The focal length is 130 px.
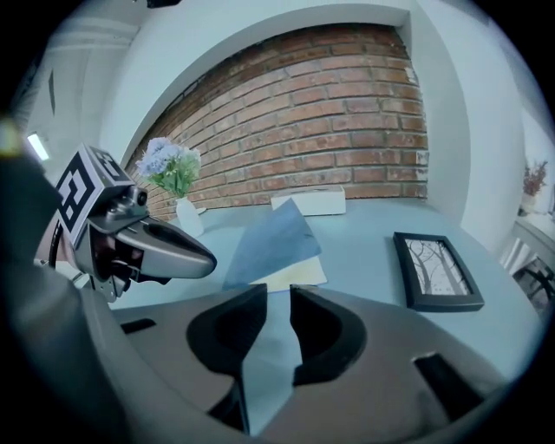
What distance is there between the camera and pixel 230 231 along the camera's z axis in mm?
368

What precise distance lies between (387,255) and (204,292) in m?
0.30

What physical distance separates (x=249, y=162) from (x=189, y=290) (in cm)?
49.1

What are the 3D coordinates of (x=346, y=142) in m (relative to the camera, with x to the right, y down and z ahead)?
(0.228, -0.260, 0.369)

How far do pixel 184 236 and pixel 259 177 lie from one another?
0.44m

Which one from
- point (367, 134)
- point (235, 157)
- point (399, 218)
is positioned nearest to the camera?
point (399, 218)

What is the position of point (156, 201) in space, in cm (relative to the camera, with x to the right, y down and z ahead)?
(-110.1, -17.3, 92.9)

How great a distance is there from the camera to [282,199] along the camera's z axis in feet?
1.23

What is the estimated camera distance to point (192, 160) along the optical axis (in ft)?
1.01

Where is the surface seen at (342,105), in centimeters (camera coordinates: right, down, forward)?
(21.2, -37.7, 31.9)

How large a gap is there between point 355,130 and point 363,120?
0.149 ft

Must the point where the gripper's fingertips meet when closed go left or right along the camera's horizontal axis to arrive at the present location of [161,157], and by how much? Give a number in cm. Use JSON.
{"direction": "left", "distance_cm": 25.1}

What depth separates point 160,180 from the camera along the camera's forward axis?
25.5 cm

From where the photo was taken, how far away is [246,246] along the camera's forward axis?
274mm

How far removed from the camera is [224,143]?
1.674 feet

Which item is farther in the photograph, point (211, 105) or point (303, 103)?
point (211, 105)

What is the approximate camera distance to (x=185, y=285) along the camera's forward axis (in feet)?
0.63

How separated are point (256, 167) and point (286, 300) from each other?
49.3 cm

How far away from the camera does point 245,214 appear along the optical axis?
0.49 metres

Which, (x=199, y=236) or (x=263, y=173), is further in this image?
(x=263, y=173)

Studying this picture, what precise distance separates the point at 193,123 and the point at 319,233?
0.78 metres

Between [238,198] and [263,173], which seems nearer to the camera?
[263,173]

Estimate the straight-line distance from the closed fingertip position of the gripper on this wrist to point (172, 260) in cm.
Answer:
9.3

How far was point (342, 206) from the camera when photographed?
1.066ft

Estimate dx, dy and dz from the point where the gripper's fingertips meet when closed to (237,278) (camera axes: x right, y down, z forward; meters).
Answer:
(-0.060, 0.042, 0.092)

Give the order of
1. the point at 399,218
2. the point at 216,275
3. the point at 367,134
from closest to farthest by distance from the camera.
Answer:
the point at 216,275
the point at 399,218
the point at 367,134

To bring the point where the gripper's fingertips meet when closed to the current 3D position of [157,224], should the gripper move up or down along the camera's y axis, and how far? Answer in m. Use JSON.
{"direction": "up", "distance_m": 0.049}
